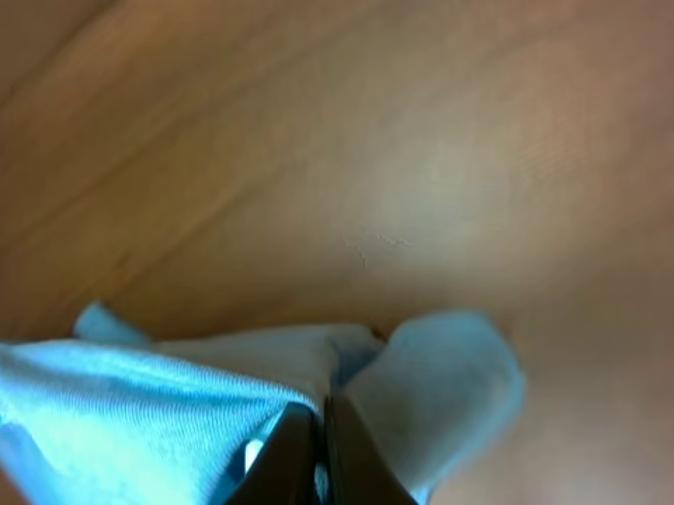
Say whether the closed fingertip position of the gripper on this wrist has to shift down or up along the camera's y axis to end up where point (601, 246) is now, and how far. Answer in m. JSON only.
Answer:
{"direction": "up", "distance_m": 0.039}

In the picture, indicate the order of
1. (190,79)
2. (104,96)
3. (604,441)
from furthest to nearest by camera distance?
(104,96)
(190,79)
(604,441)

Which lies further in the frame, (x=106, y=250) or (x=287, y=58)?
(x=106, y=250)

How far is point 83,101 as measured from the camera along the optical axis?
0.499 m

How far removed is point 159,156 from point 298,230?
176mm

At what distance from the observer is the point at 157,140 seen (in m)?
0.468

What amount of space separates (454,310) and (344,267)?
0.329 ft

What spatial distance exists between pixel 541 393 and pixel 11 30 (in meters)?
0.619

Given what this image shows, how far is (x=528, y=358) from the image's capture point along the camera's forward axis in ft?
1.189

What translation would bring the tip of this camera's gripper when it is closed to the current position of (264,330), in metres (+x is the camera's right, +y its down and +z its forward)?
(-0.065, 0.039, 0.335)

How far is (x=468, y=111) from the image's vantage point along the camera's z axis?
37.2 cm

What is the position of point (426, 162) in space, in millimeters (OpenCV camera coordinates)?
(74, -76, 383)

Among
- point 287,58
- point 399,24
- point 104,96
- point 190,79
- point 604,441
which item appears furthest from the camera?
point 104,96

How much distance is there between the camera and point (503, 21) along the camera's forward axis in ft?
1.189

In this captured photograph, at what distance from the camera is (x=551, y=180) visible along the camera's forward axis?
1.164ft

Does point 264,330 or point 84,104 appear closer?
point 264,330

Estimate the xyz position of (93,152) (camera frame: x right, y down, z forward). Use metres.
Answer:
(-0.272, -0.112, 0.495)

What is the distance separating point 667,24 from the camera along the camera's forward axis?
32.9 centimetres

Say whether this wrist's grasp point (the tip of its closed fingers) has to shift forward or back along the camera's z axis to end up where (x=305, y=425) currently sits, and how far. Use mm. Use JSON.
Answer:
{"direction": "back", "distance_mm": 19}

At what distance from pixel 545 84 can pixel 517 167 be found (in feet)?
0.216

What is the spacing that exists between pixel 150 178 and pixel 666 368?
1.583 feet

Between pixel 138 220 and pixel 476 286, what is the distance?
347mm

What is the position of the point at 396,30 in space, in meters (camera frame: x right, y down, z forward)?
(0.051, -0.190, 0.389)

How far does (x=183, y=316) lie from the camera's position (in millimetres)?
462

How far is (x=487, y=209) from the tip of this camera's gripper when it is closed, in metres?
0.309

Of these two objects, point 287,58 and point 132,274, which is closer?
point 287,58

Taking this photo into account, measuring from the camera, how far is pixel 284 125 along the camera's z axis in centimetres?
42.3
